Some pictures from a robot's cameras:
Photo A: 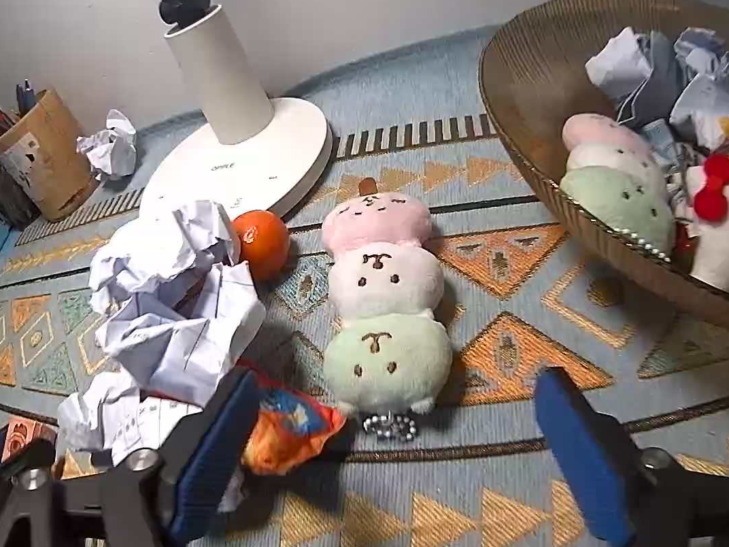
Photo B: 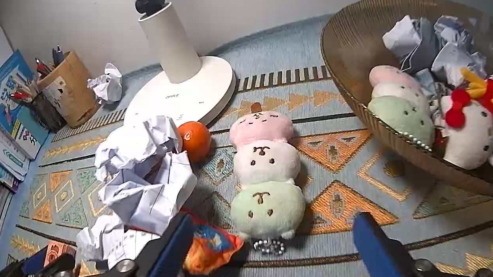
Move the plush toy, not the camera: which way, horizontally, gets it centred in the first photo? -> left
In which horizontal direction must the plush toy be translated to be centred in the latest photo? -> left
